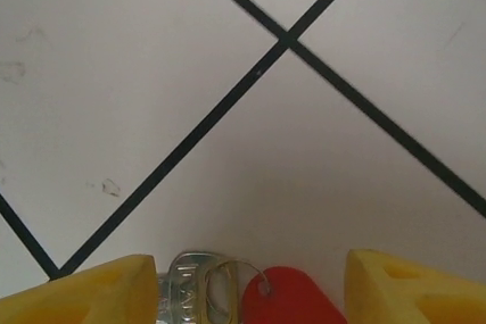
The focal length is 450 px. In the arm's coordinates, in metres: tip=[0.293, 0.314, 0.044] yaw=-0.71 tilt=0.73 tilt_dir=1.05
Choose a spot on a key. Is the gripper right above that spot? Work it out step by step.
Key: at (188, 315)
Spot straight below the gripper: (268, 264)
Offset right in the image ≈ -0.024 m
Offset up in the image ≈ -0.014 m
Image right, in the arm's axes = (cos(yaw), sin(yaw)) = (cos(-0.71), sin(-0.71)) = (0.758, -0.652)
Image up, in the arm's axes = (-sin(yaw), cos(yaw)) = (0.652, 0.758)
Move = offset right * image right + offset up * image up = -0.024 * (0.758, -0.652) + (-0.014) * (0.652, 0.758) = (-0.027, 0.005) m
Target = tip + move = (0.293, 0.314) + (-0.027, 0.005) = (0.266, 0.319) m
Length of the move = sqrt((-0.027)^2 + 0.005^2) = 0.027 m
Lined up (within 0.02 m)? 0.027 >= 0.02, so no
